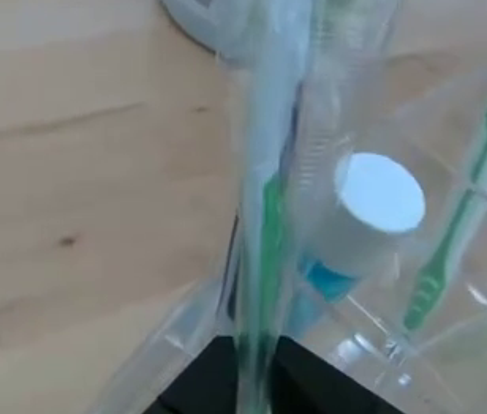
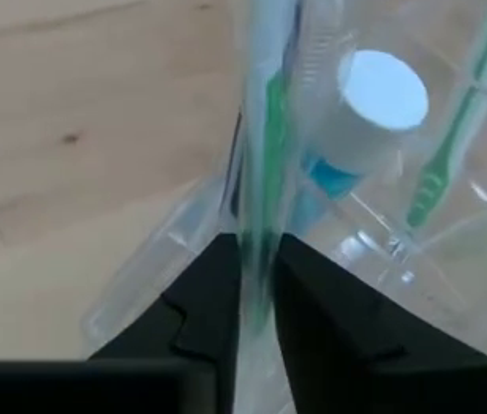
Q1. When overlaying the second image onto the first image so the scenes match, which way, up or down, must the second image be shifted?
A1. down

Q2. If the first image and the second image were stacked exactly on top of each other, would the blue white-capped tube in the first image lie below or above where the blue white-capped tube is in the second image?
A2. below

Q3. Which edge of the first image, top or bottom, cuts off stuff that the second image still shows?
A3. bottom

